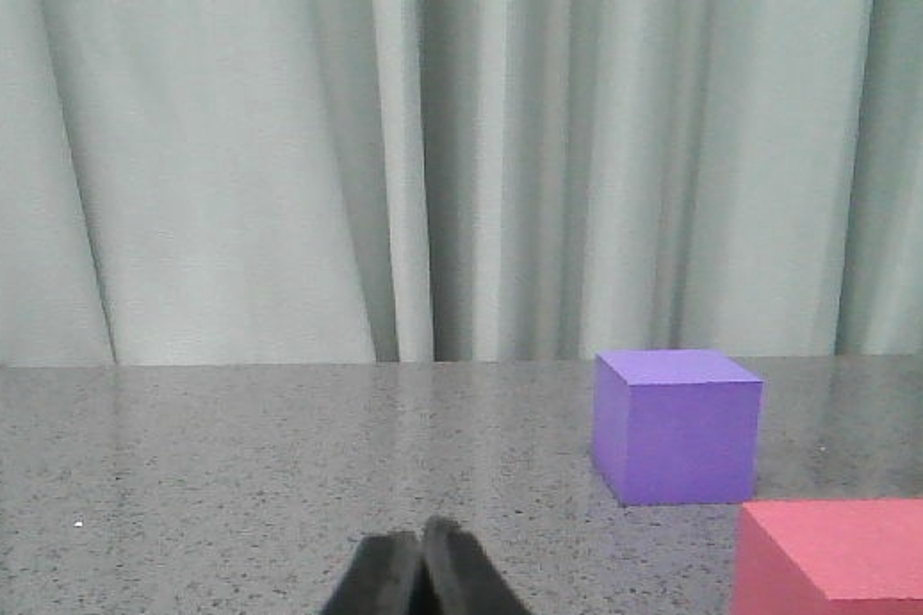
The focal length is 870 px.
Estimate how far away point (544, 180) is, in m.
0.661
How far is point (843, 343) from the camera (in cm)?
69.3
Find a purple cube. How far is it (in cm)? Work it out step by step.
Pixel: (674, 410)
Edge pixels: (594, 426), (756, 426)
Size in the image = 756 - 594 = 162 px
True size ≈ 7.9 cm
Distance = focal length * true size / size in the image = 870 * 7.9 / 162 = 42.4 cm
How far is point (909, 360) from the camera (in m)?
0.655
